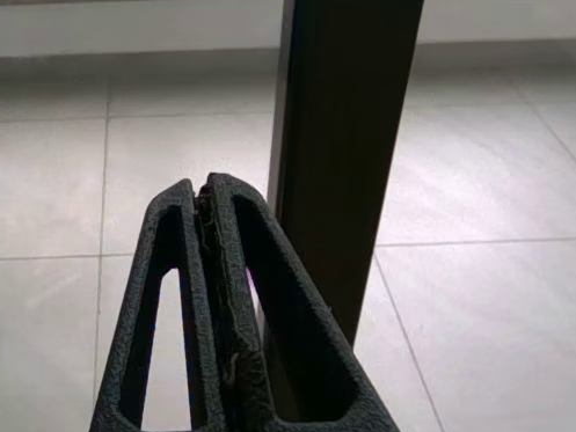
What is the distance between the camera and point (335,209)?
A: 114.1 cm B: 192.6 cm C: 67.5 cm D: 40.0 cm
C
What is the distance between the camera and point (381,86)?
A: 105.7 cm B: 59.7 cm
B
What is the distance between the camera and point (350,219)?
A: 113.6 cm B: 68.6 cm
B
